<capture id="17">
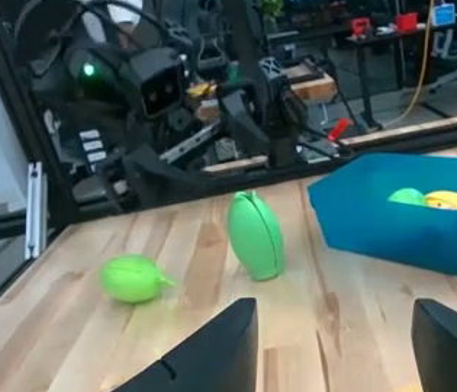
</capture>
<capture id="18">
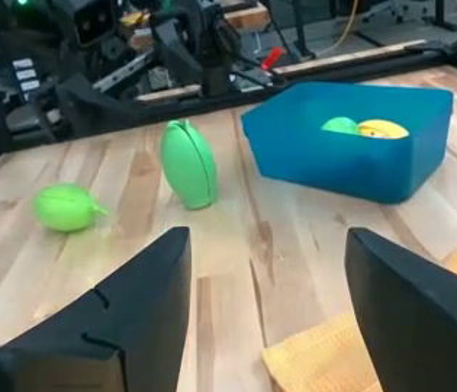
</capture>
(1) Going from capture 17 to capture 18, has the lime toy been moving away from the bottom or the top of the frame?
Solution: the bottom
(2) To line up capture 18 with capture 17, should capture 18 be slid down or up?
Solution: down
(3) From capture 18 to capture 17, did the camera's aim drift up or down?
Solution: up
